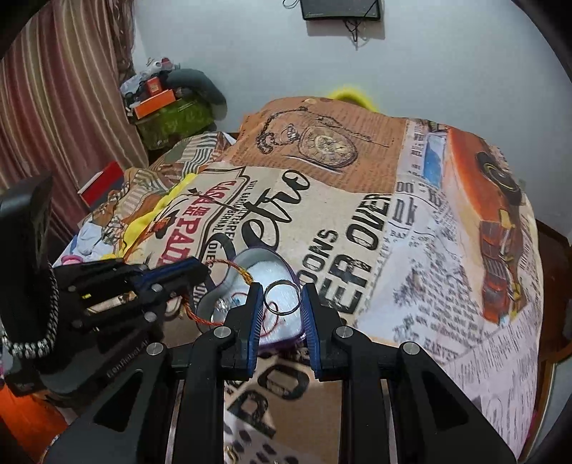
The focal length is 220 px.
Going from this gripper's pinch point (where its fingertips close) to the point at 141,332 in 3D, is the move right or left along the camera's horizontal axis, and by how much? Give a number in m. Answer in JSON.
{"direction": "left", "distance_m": 0.075}

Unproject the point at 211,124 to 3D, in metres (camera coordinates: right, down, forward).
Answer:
(-0.541, -0.906, 1.565)

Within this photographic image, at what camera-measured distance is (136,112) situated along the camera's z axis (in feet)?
3.407

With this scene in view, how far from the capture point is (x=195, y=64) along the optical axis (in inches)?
47.07

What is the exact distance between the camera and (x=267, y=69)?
1.081 meters

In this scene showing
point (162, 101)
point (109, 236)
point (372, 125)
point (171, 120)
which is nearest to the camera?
point (372, 125)

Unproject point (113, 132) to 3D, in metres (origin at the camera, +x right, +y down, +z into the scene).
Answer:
(-1.269, -0.793, 1.205)

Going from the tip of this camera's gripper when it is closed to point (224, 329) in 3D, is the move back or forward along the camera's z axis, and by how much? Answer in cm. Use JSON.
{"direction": "back", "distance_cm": 5.0}

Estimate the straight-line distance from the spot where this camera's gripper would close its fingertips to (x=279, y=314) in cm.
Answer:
5.3

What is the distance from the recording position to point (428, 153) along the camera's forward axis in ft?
1.406

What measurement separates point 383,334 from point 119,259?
0.746 feet

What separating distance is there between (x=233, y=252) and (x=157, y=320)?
152mm

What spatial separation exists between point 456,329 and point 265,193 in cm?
31.7

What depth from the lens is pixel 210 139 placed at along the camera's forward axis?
904 mm

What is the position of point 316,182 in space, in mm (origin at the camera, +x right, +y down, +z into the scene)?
(61, -88, 349)

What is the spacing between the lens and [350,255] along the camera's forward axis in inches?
8.91

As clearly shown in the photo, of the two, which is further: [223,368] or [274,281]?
[274,281]

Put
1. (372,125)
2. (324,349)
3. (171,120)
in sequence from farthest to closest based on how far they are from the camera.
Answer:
(171,120) > (372,125) > (324,349)

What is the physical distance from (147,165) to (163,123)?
49.1cm

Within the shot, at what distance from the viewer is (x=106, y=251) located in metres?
0.554

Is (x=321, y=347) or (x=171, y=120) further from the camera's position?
(x=171, y=120)

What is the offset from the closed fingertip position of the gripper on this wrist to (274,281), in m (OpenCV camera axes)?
(-0.005, 0.005, 0.069)

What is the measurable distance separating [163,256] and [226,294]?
0.389 feet

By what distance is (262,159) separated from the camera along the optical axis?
416 mm

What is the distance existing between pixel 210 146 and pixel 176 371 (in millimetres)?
974

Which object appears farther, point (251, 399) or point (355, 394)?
point (251, 399)

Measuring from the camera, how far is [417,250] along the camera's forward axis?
0.706 ft
